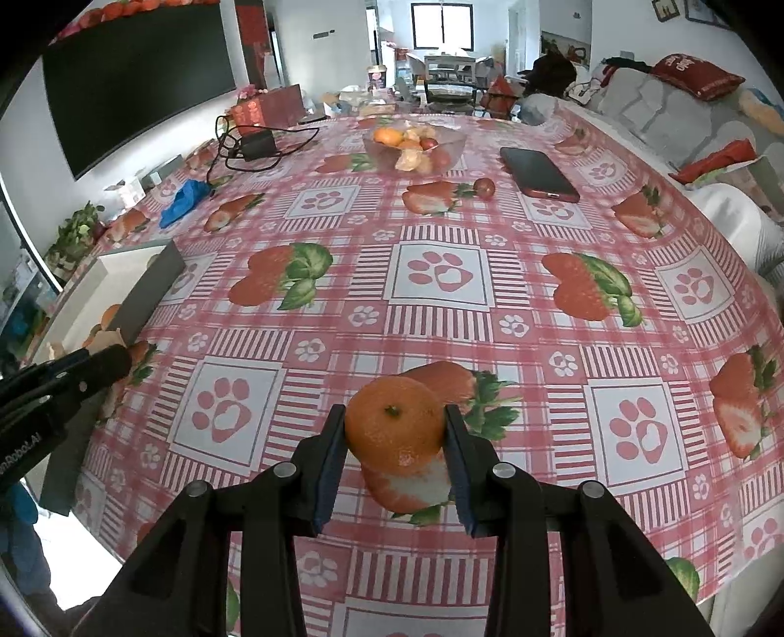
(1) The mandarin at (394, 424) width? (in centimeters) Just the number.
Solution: 3.5
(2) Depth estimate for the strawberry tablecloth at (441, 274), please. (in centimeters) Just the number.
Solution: 21.4
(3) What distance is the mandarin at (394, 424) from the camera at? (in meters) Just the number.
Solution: 0.096
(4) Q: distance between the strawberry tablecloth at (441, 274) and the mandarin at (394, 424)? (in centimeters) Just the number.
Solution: 14.3
